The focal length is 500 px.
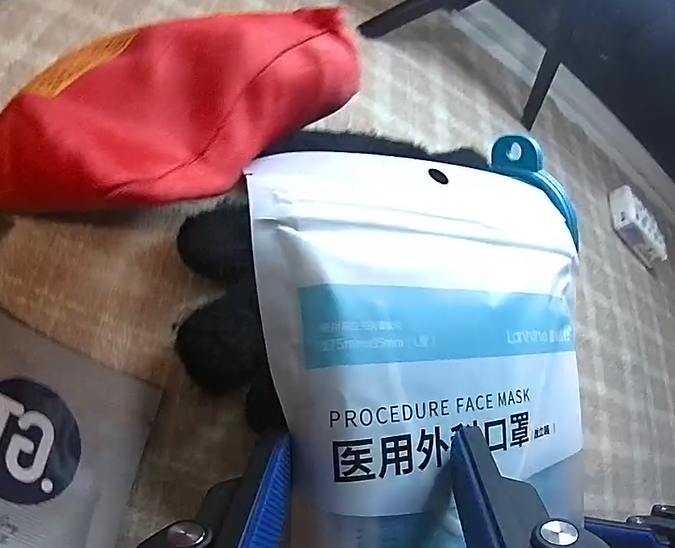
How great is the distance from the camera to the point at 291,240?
0.12 m

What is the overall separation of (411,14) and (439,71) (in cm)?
5.9

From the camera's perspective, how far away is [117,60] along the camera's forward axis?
134 millimetres

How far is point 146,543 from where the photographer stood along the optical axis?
0.230ft

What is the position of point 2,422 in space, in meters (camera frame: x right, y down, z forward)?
(-0.096, 0.039, 0.113)

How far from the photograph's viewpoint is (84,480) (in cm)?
12.1

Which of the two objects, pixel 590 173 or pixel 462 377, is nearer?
pixel 462 377

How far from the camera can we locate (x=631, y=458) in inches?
11.27

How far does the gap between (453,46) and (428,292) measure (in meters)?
0.34

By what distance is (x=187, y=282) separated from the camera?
0.17m

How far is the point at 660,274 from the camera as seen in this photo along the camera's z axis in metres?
0.46

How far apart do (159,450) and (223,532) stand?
77 millimetres

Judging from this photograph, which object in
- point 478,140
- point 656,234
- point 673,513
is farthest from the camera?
point 656,234

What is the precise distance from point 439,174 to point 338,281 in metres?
0.06

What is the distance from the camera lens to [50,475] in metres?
0.12

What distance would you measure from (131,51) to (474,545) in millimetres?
162

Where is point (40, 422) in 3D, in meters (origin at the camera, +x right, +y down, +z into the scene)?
(-0.086, 0.040, 0.120)

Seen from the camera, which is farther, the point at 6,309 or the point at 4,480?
the point at 6,309

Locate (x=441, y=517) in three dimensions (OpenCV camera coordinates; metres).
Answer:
(0.026, 0.062, 0.113)

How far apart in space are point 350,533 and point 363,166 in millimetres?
101

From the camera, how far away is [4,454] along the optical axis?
109mm

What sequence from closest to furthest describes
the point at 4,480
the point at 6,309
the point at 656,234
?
the point at 4,480 → the point at 6,309 → the point at 656,234
